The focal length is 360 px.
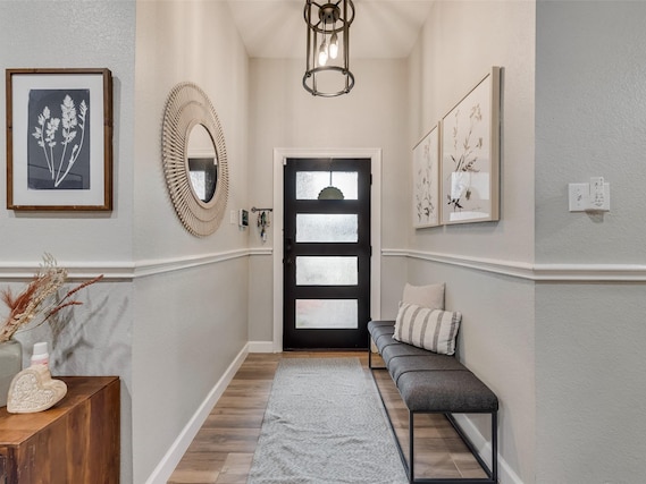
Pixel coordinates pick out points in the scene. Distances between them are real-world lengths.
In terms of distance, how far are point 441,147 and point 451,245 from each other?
2.28 ft

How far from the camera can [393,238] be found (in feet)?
11.9

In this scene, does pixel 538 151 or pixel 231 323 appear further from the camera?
pixel 231 323

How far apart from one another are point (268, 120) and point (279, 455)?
9.57ft

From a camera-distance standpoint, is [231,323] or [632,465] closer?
[632,465]

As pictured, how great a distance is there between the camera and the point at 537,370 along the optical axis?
4.66ft

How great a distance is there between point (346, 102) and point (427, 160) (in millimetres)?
1234

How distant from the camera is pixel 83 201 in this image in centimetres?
143

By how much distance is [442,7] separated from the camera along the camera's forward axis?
258 centimetres

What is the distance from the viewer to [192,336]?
2.08 m

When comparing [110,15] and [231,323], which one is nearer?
[110,15]

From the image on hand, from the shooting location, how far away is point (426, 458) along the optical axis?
73.7 inches

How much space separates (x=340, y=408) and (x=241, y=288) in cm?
143

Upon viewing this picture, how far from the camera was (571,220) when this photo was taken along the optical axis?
1.42 meters

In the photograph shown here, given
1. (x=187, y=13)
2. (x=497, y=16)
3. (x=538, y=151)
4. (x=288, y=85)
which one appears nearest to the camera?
(x=538, y=151)

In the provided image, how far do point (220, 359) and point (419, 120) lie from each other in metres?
2.58

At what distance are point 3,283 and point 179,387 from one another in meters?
0.92

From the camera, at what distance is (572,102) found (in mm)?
1413

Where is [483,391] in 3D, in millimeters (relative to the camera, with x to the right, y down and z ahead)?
(754, 705, 1669)

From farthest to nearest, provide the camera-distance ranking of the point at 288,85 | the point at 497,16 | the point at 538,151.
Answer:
the point at 288,85 > the point at 497,16 > the point at 538,151

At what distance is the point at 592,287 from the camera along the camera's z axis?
142 cm

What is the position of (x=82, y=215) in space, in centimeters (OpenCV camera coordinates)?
(-97, -10, 144)

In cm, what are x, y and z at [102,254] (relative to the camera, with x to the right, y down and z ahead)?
(-88, 5, 144)
